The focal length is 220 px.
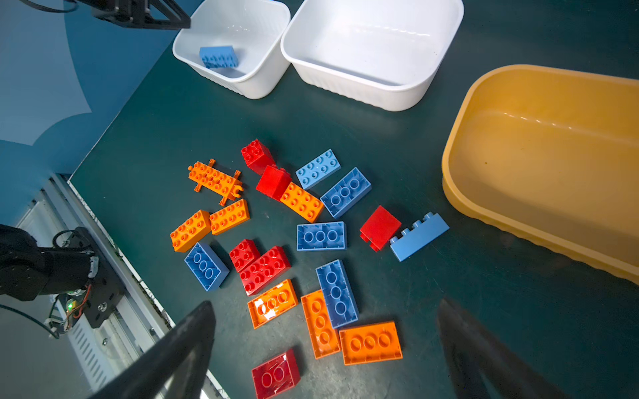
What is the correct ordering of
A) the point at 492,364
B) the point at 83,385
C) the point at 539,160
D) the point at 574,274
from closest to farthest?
the point at 492,364
the point at 574,274
the point at 539,160
the point at 83,385

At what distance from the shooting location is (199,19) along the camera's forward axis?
46.1 cm

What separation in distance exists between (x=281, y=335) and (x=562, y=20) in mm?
559

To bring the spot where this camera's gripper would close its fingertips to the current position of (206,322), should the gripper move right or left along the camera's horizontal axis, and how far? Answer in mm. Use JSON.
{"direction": "left", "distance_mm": 46}

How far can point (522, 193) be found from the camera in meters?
0.262

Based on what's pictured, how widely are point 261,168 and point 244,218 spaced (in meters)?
0.079

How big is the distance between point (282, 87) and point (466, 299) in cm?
41.4

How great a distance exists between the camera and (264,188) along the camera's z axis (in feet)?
1.099

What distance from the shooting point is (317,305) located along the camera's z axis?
0.282m

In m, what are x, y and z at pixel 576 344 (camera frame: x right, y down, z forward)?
(0.249, 0.137, 0.215)

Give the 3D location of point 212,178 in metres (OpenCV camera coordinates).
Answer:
(-0.183, -0.022, 0.389)

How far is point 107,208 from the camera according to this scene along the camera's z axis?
0.458m

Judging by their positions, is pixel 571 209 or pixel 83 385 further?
pixel 83 385

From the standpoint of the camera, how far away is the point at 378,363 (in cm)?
25.5

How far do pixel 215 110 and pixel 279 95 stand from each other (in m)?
0.143

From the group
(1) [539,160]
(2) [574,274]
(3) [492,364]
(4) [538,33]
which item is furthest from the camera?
(4) [538,33]

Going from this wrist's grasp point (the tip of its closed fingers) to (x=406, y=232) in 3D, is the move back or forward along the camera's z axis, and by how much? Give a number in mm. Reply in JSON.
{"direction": "forward", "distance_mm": 165}

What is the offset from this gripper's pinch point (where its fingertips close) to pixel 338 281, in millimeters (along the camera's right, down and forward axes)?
(25, 53, 183)

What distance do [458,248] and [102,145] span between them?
2.453ft

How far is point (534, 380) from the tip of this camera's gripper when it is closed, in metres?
0.067

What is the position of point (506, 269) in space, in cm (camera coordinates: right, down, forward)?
(20.8, 8.0, 24.7)

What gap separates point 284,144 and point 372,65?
191 mm

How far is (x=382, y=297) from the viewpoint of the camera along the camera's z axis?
0.273 meters

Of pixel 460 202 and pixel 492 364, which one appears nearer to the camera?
pixel 492 364

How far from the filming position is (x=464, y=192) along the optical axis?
27.8 centimetres

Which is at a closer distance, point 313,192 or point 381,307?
point 381,307

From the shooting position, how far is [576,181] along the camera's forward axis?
25.1cm
